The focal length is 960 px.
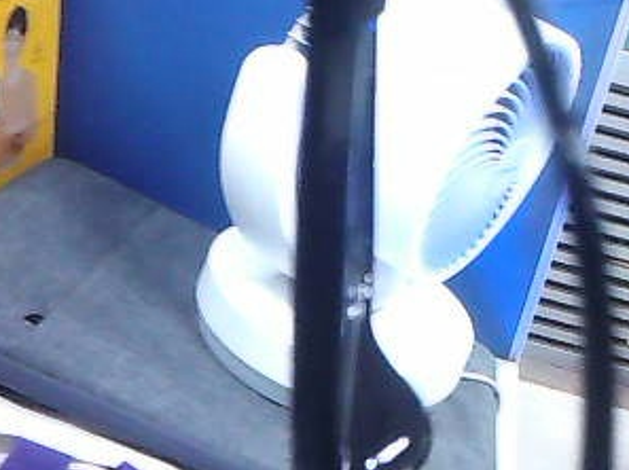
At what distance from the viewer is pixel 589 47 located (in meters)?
0.70

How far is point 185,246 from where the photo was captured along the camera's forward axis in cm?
76.4

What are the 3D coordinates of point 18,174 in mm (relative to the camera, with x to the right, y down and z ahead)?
(-231, -49, 784)

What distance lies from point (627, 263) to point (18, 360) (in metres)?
1.52

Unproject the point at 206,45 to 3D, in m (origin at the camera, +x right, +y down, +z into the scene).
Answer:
(-0.086, -0.151, 0.765)

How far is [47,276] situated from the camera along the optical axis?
0.66 meters

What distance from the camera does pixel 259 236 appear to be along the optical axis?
630 millimetres

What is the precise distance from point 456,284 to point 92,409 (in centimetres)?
33.1

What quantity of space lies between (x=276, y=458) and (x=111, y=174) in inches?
12.85

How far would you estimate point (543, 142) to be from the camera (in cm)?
64.3

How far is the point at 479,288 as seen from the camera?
79.3cm

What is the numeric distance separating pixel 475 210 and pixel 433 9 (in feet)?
0.45

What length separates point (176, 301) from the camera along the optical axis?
0.69 metres

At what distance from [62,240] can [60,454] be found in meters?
0.20

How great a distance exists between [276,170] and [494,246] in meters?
0.26

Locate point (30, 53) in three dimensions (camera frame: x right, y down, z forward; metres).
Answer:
(-0.217, -0.140, 0.757)

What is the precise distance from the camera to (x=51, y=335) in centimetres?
61.1

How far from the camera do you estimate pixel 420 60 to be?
0.56 m
